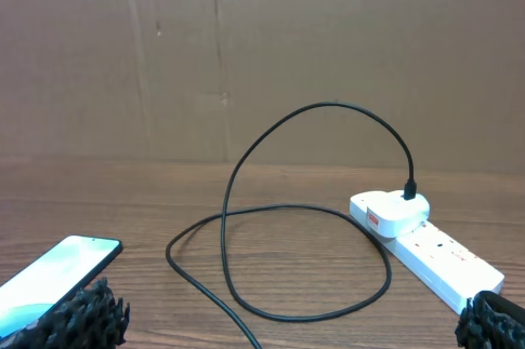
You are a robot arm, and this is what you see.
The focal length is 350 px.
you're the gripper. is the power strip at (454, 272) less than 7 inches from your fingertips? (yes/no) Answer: No.
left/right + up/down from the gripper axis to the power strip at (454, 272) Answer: In gripper coordinates, pointing the fingers straight at the power strip at (454, 272) calls for a shift of 5.8 inches right and 6.0 inches down.
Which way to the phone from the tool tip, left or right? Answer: With the gripper as reference, the phone sits to the left.
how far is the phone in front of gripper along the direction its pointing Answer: Looking down the gripper's axis, the fingertips are behind the phone by 7.8 inches.
